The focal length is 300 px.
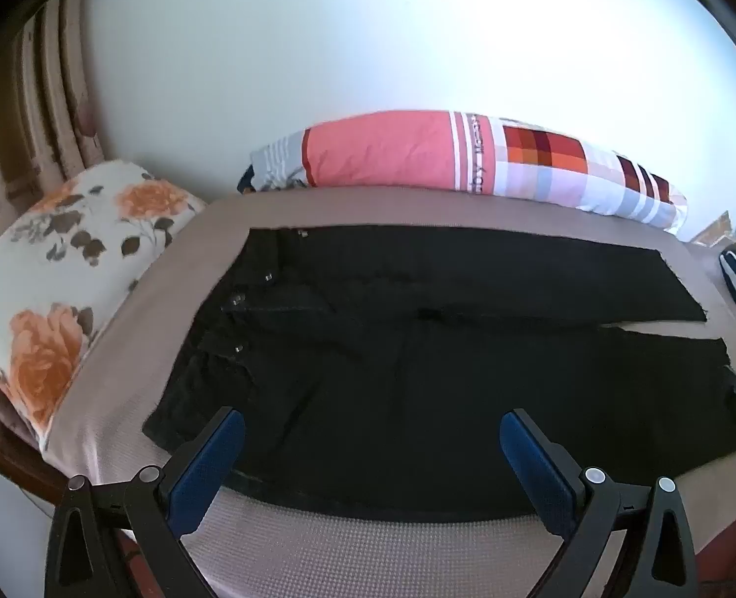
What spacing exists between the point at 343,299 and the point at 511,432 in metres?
0.252

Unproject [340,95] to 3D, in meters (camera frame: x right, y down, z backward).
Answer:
(-0.058, -0.427, -0.532)

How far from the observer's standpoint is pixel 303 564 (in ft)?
0.496

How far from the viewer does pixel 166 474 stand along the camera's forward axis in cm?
6.0

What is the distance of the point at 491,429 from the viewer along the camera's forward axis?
0.221 meters

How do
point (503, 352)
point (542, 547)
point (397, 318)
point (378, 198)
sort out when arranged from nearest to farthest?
point (542, 547), point (503, 352), point (397, 318), point (378, 198)

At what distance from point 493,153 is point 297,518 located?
1.924 ft

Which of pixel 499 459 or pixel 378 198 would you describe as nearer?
pixel 499 459

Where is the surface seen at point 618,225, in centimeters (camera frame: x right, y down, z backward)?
(53.0, -16.7, -47.1)

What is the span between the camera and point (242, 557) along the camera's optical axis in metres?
0.152

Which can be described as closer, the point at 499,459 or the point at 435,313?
the point at 499,459

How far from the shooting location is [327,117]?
56.8 centimetres

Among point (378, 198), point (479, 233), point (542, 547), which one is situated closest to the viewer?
point (542, 547)

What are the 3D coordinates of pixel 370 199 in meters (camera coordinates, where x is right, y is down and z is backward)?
(0.005, -0.184, -0.540)

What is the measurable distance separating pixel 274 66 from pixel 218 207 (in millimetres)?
344

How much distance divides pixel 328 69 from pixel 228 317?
0.531m

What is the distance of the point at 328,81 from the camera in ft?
1.685

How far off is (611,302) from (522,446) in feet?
1.199

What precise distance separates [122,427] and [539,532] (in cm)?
41.0

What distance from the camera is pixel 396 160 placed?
0.528m

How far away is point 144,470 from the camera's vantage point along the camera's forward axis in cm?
5.9

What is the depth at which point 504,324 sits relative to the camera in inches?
11.83
